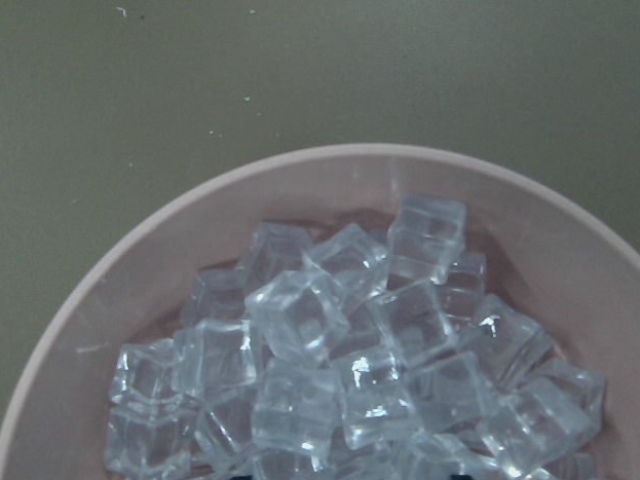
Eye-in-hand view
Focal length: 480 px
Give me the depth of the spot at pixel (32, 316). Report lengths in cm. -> 22.7 cm
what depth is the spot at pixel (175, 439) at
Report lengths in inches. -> 6.2 in
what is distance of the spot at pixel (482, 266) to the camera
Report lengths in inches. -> 6.4 in
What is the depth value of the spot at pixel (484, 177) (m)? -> 0.138 m
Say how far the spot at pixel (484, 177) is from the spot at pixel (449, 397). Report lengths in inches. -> 2.8 in
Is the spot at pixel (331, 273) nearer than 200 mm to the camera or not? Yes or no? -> yes
